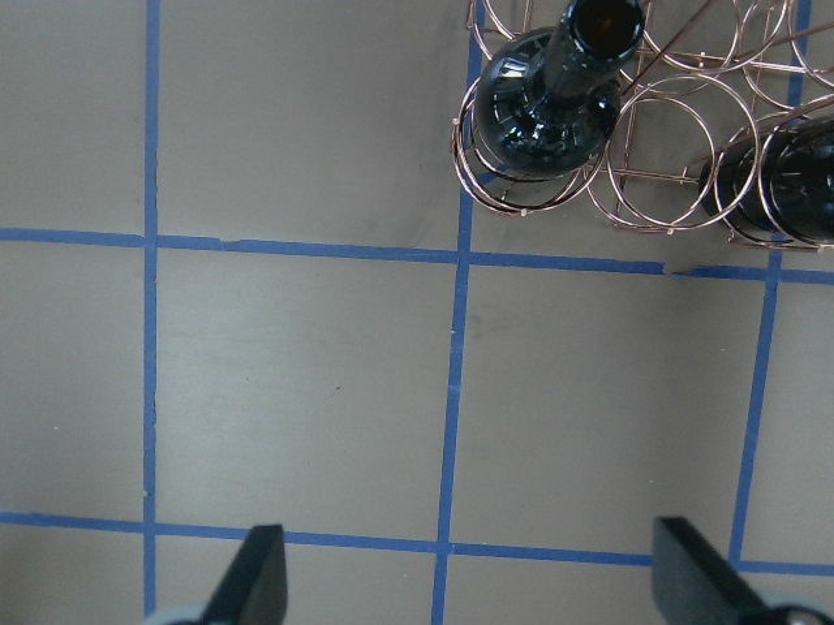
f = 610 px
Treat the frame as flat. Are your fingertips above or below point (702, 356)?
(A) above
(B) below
B
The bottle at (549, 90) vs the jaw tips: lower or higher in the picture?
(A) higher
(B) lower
A
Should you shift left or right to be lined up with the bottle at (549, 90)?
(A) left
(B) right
B
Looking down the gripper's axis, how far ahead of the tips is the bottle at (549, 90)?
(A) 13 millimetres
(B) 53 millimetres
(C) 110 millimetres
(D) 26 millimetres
C
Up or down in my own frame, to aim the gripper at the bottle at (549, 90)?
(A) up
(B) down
A
